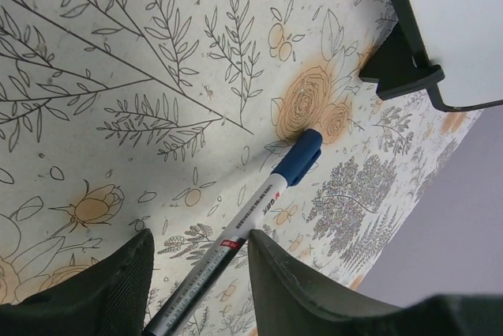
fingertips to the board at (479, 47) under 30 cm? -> Yes.
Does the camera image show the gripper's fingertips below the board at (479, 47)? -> Yes.
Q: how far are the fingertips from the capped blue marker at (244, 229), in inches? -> Around 0.8 in.
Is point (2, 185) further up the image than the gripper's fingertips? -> Yes.
